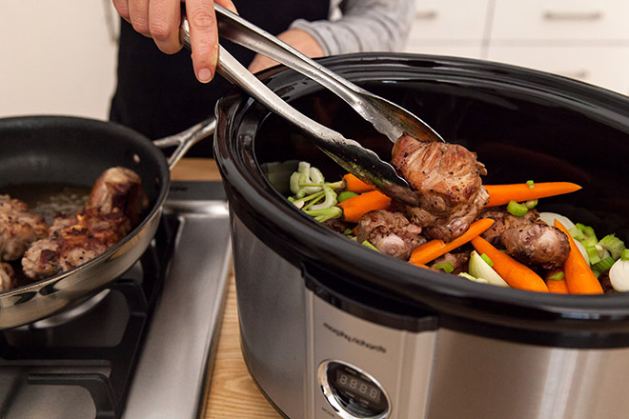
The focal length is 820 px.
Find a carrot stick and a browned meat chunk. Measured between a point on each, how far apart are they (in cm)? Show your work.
Carrot stick: pixel (527, 191), depth ≈ 66.8 cm
Browned meat chunk: pixel (73, 242), depth ≈ 72.2 cm
Offset across the image ≈ 38.7 cm
Depth offset = 72.2 - 66.8 = 5.4 cm
Straight-line distance = √(offset across the image² + depth offset²) = √(38.7² + 5.4²) = 39.1 cm
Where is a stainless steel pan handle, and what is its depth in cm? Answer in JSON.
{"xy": [186, 139], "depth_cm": 76.2}
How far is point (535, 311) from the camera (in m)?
0.48
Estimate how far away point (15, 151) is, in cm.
81.6
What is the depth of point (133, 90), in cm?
101.9
